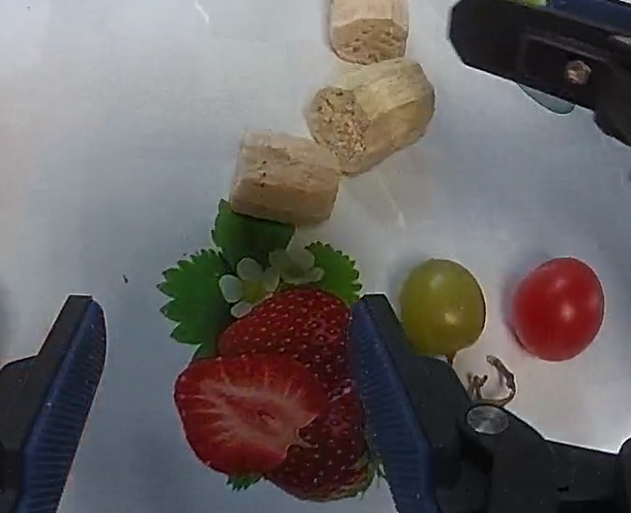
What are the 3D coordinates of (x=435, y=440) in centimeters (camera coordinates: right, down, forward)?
(1.8, 2.8, 8.2)

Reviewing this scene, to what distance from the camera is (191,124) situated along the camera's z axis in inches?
6.67

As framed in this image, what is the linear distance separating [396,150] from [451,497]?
0.416 ft

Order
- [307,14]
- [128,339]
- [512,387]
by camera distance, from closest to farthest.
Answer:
[128,339]
[512,387]
[307,14]

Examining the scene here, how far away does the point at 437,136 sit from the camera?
20.1 centimetres

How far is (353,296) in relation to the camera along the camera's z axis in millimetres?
171

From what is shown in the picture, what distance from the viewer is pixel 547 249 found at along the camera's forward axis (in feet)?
0.663

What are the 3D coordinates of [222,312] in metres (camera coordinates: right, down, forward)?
(-0.025, 0.016, 0.156)

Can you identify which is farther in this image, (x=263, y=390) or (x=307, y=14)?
(x=307, y=14)

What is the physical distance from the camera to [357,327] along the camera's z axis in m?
0.120

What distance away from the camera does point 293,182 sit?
0.151m

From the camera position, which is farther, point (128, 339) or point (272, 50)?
point (272, 50)

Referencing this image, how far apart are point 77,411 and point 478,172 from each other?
0.518 ft

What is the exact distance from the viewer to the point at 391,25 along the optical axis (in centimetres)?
18.0

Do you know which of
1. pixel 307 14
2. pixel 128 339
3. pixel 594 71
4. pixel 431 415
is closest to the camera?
pixel 431 415

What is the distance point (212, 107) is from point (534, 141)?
129 millimetres

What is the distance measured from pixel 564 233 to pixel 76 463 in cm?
18.3

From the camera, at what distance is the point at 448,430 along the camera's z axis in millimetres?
85

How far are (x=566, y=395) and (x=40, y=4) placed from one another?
0.743 ft

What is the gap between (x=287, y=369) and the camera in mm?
157

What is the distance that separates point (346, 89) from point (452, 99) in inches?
2.52

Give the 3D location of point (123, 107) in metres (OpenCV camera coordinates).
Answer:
(-0.058, -0.045, 0.163)

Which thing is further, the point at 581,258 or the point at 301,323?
the point at 581,258
